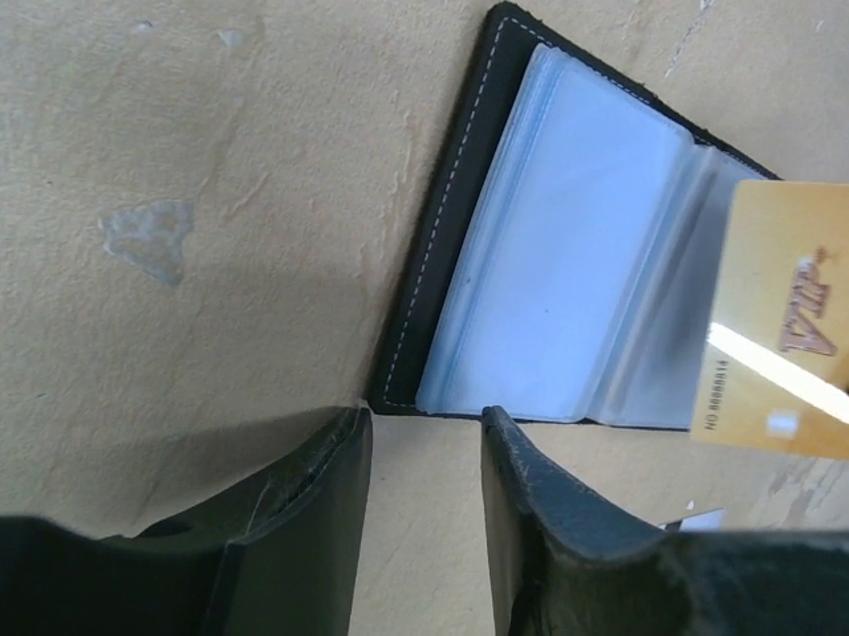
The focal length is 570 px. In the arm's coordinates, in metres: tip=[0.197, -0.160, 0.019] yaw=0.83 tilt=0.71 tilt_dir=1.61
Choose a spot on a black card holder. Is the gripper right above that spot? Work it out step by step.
Black card holder: pixel (514, 32)
Going straight down, the gripper lands at: (414, 410)
Gap right in the image ~ 0.027 m
Gap up in the image ~ 0.092 m
Image right, in the arm's axes = (cos(yaw), sin(yaw)) = (cos(0.83), sin(0.83)) = (0.675, 0.738)
Image up, in the arm's axes = (-sin(yaw), cos(yaw)) = (-0.738, 0.675)
Move = gap right * image right + gap up * image up = 0.027 * (0.675, 0.738) + 0.092 * (-0.738, 0.675) = (-0.050, 0.082) m
New position = tip + move = (0.197, -0.160) + (-0.050, 0.082) = (0.147, -0.078) m
Length of the move = sqrt((-0.050)**2 + 0.082**2) = 0.096 m
Lined up (within 0.02 m)? 0.096 >= 0.02, so no
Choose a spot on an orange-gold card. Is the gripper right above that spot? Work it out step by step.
Orange-gold card: pixel (827, 248)
Going straight down, the gripper lands at: (414, 410)
Gap right in the image ~ 0.112 m
Gap up in the image ~ 0.040 m
Image right, in the arm's axes = (cos(yaw), sin(yaw)) = (cos(0.83), sin(0.83)) = (0.675, 0.738)
Image up, in the arm's axes = (-sin(yaw), cos(yaw)) = (-0.738, 0.675)
Move = gap right * image right + gap up * image up = 0.112 * (0.675, 0.738) + 0.040 * (-0.738, 0.675) = (0.046, 0.110) m
New position = tip + move = (0.197, -0.160) + (0.046, 0.110) = (0.243, -0.050) m
Length of the move = sqrt(0.046**2 + 0.110**2) = 0.119 m
Lined up (within 0.02 m)? 0.119 >= 0.02, so no
